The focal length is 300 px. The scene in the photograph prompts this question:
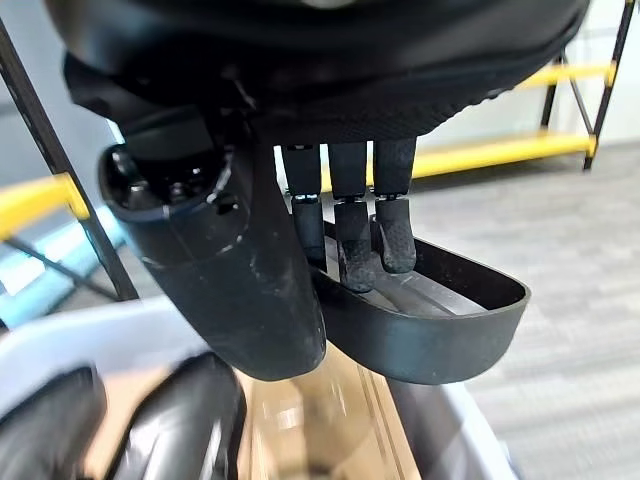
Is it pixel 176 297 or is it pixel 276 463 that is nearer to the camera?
pixel 176 297

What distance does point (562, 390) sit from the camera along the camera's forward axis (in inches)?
26.77

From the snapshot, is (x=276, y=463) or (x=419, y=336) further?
(x=276, y=463)

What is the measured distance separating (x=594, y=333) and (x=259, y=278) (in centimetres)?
108.2

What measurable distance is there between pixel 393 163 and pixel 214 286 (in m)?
0.10

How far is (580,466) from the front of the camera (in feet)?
1.80

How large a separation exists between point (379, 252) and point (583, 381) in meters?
0.85

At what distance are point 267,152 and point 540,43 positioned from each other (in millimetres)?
51

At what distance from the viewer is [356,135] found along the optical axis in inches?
2.90

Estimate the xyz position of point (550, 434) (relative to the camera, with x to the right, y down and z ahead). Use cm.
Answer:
(47.0, 37.6, 60.6)

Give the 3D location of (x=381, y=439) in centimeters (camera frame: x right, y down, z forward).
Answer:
(5.3, 16.1, 25.5)

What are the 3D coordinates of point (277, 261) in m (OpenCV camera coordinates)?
(-0.009, 0.003, 0.065)

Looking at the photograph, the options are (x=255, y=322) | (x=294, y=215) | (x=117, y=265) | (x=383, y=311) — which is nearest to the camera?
(x=255, y=322)

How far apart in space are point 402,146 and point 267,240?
3.38 inches

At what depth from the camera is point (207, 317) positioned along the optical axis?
0.07 meters

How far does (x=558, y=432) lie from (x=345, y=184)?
0.78m

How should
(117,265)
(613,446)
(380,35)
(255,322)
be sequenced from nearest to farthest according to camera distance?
(380,35)
(255,322)
(613,446)
(117,265)

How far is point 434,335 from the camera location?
0.09 metres

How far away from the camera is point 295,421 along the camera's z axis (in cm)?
28.4

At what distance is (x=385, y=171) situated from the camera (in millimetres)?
131

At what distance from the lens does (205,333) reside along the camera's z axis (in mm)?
73

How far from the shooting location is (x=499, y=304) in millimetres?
147

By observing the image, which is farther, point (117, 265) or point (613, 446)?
point (117, 265)
